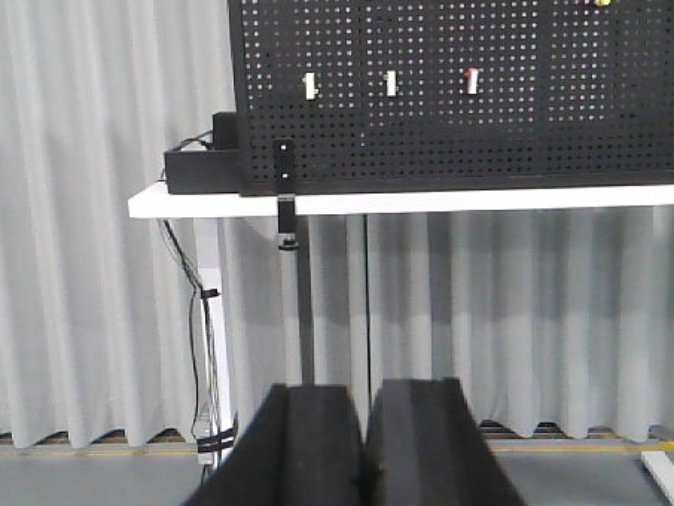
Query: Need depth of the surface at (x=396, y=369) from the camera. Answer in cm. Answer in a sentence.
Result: The distance from the camera to the surface at (x=396, y=369) is 194.6 cm.
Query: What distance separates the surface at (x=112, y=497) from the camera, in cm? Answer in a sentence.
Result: The estimated depth of the surface at (x=112, y=497) from the camera is 186.2 cm.
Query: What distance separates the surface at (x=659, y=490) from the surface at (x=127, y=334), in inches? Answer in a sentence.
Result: The estimated distance from the surface at (x=127, y=334) to the surface at (x=659, y=490) is 56.1 in.
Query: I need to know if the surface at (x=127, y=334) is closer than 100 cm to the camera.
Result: no
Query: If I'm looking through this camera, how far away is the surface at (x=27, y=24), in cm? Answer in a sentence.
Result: Relative to the camera, the surface at (x=27, y=24) sits at a depth of 181.9 cm.
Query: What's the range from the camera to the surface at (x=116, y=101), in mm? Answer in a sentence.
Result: The z-distance from the camera to the surface at (x=116, y=101) is 1886 mm.
